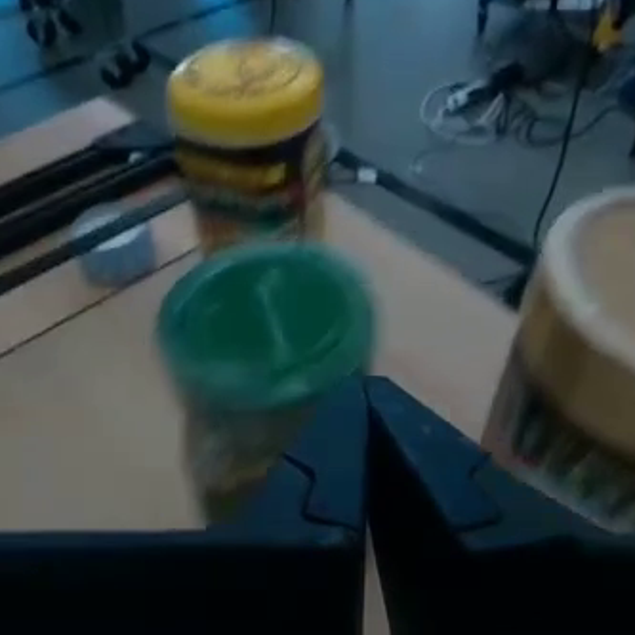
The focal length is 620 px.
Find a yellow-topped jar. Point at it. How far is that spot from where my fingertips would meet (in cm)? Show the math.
Where the fingertips would meet: pixel (360, 400), depth ≈ 10.9 cm
Yellow-topped jar: pixel (245, 90), depth ≈ 19.7 cm
Forward = object depth - fingertip depth = 19.7 - 10.9 = 8.8 cm
Right of the fingertips ≈ -2.8 cm
Down from the fingertips ≈ -8.3 cm
Straight-line distance = √(forward² + right² + down²) = √(8.8² + (-2.8)² + (-8.3)²) = 12.4 cm
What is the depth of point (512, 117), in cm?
218.2
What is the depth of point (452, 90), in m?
2.326
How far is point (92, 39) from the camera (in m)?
2.670
